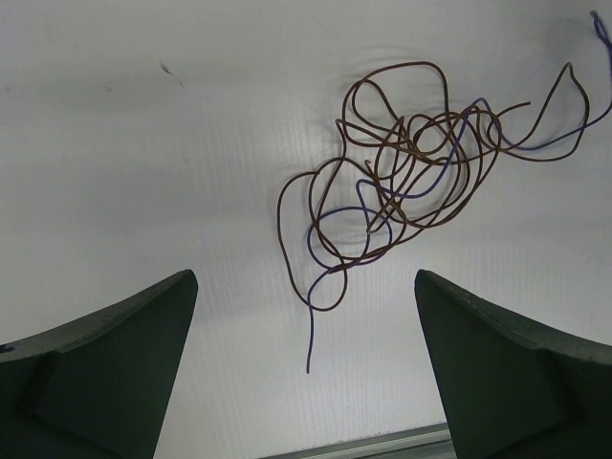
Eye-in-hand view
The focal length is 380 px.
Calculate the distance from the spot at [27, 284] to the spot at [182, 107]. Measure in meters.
About 0.146 m, straight-line.
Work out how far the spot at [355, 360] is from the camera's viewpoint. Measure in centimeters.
The camera is 27.2 cm from the spot at [355, 360].
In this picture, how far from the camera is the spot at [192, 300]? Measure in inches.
Estimated at 5.7 in.
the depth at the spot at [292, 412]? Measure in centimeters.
I'd estimate 27.7 cm.
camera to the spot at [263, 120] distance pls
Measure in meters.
It's about 0.224 m away.
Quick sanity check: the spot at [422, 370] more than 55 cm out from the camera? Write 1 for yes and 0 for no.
0
